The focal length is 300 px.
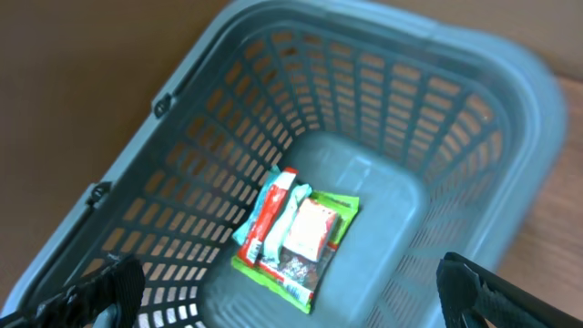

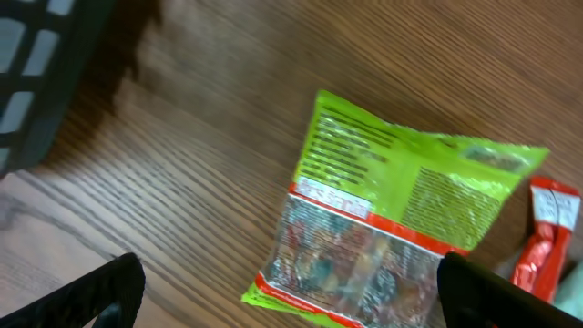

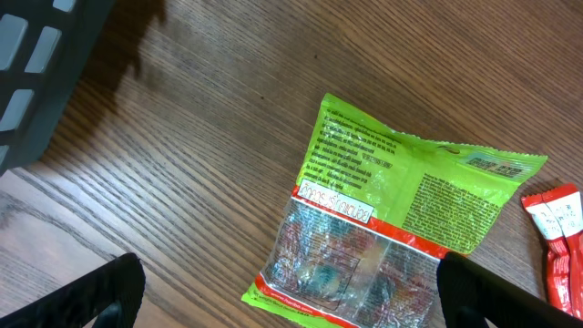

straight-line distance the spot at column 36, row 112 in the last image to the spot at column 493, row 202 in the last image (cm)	30.4
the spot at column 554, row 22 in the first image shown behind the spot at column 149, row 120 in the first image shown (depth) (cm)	10.4
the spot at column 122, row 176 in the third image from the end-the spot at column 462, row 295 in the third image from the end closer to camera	spot at column 462, row 295 in the third image from the end
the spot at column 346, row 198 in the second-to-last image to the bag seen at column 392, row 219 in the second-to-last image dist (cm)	3.2
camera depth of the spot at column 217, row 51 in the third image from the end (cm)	30.5
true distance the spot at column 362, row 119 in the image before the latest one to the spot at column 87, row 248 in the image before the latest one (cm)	23.3
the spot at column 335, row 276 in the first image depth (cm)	42.3
